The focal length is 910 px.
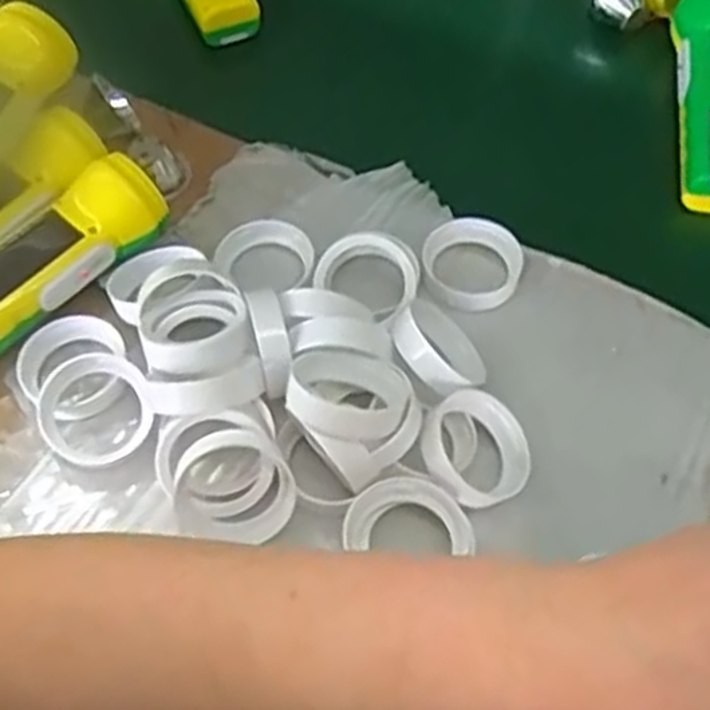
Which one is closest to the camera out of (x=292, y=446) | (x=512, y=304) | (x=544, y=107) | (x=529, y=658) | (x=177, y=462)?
(x=529, y=658)

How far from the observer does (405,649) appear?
0.252 meters

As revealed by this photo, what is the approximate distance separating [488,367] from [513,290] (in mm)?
56

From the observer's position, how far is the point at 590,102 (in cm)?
69.4

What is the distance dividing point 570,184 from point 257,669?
53.2 centimetres

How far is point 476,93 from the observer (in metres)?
0.765

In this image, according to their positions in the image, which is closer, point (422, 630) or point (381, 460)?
point (422, 630)

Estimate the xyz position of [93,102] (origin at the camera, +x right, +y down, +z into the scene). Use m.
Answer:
(-0.156, -0.150, 0.541)

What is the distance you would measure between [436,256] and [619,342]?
0.358 feet

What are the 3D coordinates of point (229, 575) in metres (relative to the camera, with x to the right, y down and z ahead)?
(-0.038, 0.067, 0.275)

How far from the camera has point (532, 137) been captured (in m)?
0.731

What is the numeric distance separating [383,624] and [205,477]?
0.635 feet

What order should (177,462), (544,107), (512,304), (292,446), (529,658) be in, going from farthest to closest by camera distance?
(544,107), (512,304), (292,446), (177,462), (529,658)

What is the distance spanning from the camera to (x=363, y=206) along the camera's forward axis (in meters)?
0.528

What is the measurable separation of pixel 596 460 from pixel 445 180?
1.312ft

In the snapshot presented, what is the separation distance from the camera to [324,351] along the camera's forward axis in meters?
0.422

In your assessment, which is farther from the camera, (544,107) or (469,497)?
(544,107)

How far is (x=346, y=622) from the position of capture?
26.0 cm

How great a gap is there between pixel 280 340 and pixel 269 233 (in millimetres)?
101

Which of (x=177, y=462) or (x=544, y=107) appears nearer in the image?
(x=177, y=462)

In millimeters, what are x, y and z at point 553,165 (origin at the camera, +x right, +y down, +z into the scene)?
(155, -148, 717)

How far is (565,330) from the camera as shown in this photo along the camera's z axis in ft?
1.563

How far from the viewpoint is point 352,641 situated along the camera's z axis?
256 millimetres
